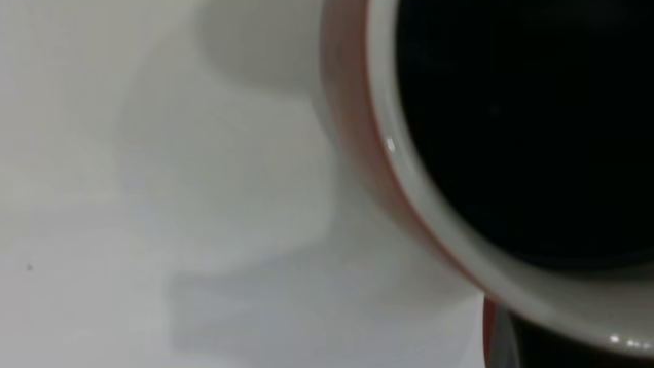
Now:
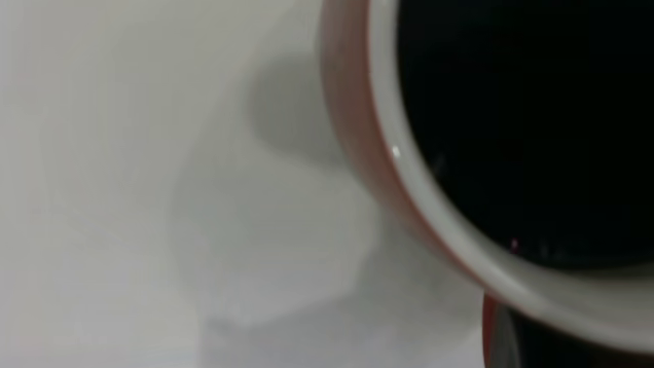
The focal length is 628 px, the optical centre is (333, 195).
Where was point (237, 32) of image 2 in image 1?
out of view
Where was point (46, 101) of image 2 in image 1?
out of view
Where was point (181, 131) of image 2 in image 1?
out of view
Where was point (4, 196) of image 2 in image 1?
out of view
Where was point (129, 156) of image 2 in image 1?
out of view
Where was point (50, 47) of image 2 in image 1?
out of view
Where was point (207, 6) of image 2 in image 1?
out of view
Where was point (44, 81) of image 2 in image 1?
out of view
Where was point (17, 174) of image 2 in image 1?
out of view
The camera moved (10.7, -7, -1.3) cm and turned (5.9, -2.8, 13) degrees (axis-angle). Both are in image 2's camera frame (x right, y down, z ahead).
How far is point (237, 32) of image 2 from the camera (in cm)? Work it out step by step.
In image 1: out of view, so can't triangulate
Depth ≈ 17.6 cm
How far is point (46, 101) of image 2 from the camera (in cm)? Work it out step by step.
In image 1: out of view, so can't triangulate
Depth ≈ 18.1 cm
